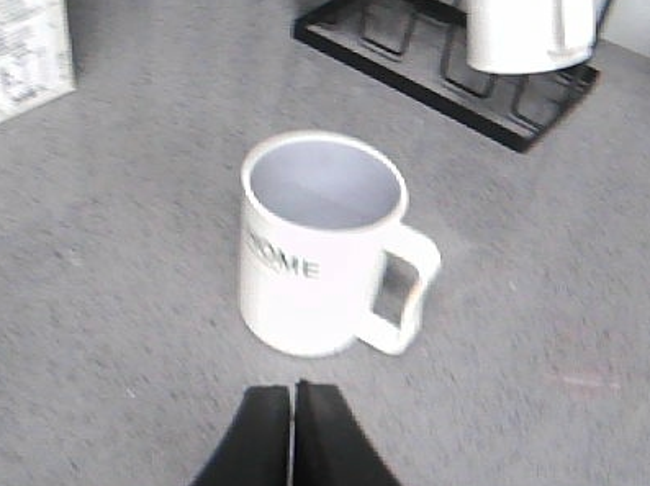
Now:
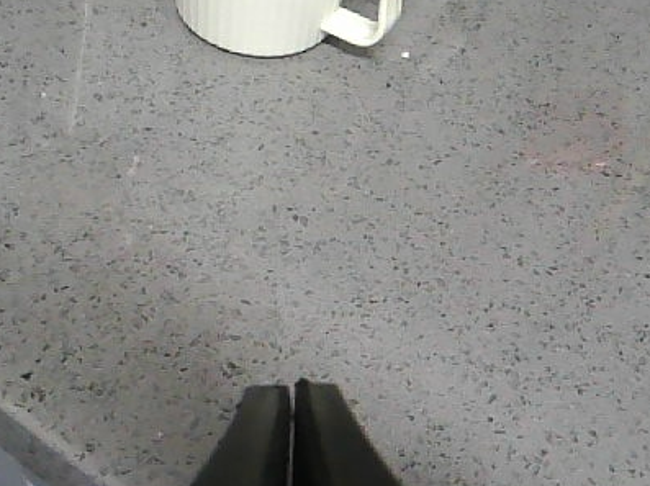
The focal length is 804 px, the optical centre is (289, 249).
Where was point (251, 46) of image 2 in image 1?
[298, 349]
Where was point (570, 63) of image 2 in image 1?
[564, 361]
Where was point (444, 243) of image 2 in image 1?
out of view
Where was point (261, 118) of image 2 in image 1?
hidden
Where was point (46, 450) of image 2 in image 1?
out of view
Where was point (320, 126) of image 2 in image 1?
hidden
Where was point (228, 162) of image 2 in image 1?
hidden
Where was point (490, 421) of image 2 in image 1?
out of view
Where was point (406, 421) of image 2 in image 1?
out of view
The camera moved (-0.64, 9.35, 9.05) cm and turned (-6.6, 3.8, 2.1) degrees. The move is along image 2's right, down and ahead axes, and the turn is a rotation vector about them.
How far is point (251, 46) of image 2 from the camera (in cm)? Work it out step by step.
Same point in image 1: (298, 349)
Lens distortion: small
With the camera's turn undone = (298, 349) rotated by (6.6, -3.8, -2.1) degrees = (247, 257)
Disparity in y = 257 - 46 = 211 px
Pixels from centre = 257 - 249 = 8 px
Depth = (focal length × move down - pixels from centre × move ahead) / disparity = (804 × 9.35 - 8 × 9.05) / 211 = (7517.4 - 72.4) / 211 = 7445 / 211 = 35.3 cm
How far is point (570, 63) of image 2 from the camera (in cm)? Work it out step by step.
Same point in image 1: (564, 361)
Lens distortion: small
With the camera's turn undone = (564, 361) rotated by (6.6, -3.8, -2.1) degrees = (506, 257)
Disparity in y = 257 - 63 = 194 px
Pixels from centre = 257 - 249 = 8 px
Depth = (focal length × move down - pixels from centre × move ahead) / disparity = (804 × 9.35 - 8 × 9.05) / 194 = (7517.4 - 72.4) / 194 = 7445 / 194 = 38.4 cm
